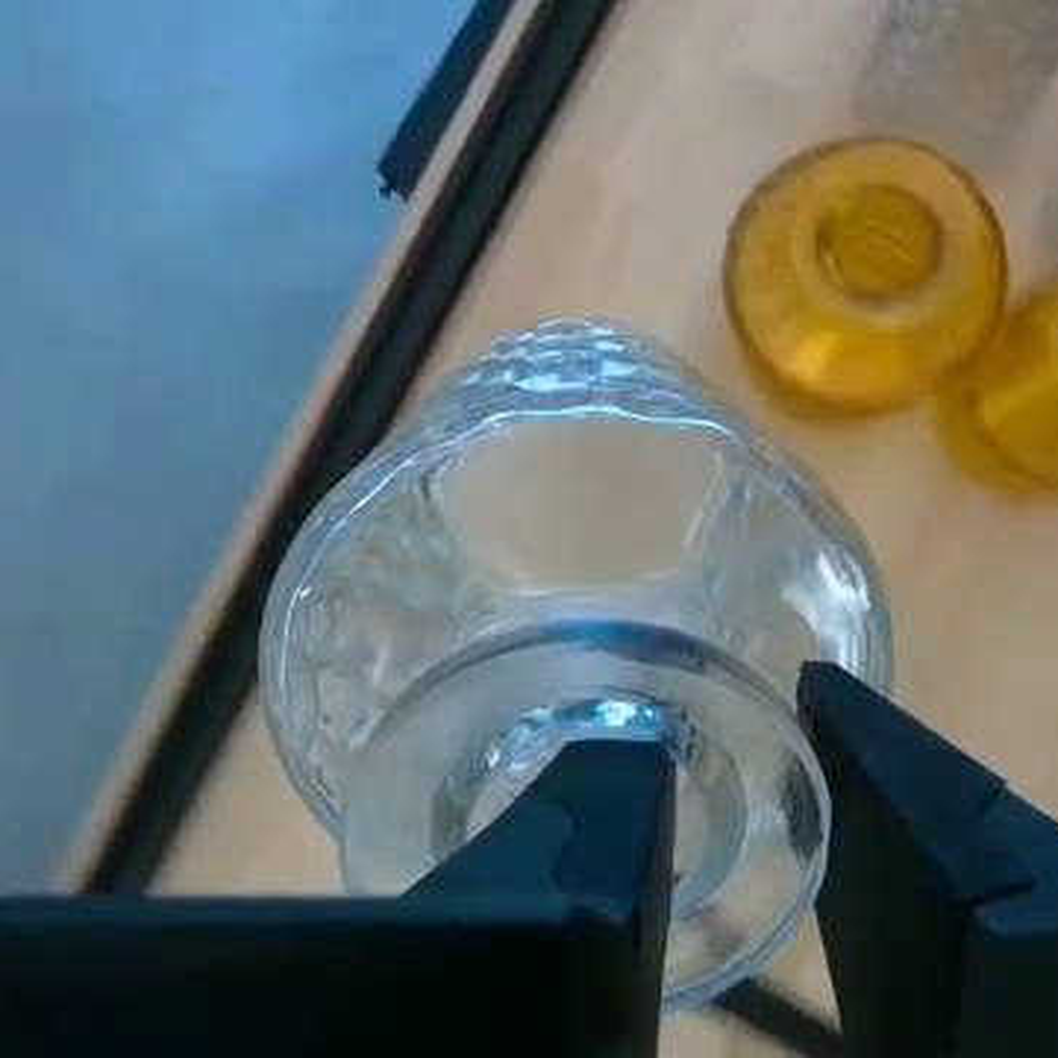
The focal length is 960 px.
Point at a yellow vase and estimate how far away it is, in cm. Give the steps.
Pixel: (862, 254)
Edges: (739, 336), (991, 210)
Size in the image = sqrt((991 - 739)^2 + (336 - 210)^2) = 282 px
True size ≈ 6.6 cm
Depth = focal length * true size / size in the image = 960 * 6.6 / 282 = 22.5 cm
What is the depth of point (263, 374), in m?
1.253
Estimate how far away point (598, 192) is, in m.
0.367
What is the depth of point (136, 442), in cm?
126.7
